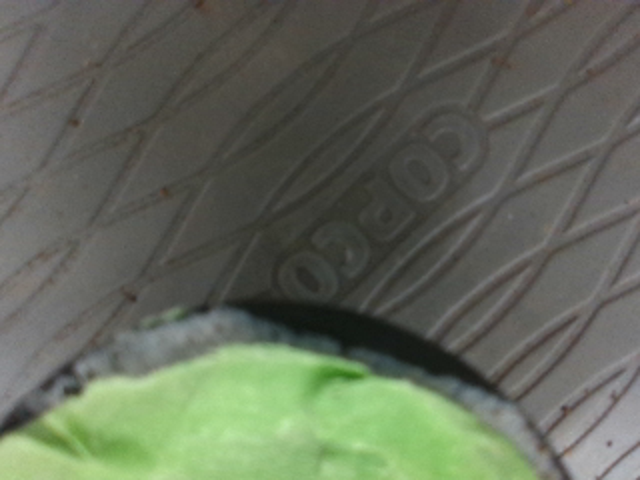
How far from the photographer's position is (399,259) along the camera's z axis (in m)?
0.08

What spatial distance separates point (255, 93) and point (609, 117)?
0.152 feet

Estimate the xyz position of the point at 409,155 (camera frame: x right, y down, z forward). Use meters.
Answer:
(0.010, -0.011, 0.080)

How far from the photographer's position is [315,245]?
0.263ft

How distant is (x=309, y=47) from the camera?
0.263 ft

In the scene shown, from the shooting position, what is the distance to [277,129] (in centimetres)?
8.0

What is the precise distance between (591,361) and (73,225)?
0.232 ft

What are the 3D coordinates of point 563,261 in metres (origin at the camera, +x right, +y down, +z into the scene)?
(0.031, 0.003, 0.081)

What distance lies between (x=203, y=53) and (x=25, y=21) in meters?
0.02

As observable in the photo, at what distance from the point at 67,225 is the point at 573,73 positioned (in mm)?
69

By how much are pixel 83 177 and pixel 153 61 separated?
0.02m

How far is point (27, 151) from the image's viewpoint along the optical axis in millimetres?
81

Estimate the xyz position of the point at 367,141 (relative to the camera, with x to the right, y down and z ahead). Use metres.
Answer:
(0.005, -0.013, 0.080)

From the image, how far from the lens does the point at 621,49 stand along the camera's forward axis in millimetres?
80

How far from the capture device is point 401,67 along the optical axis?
0.08m

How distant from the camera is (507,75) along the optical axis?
80 mm

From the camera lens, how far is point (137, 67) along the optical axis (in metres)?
0.08
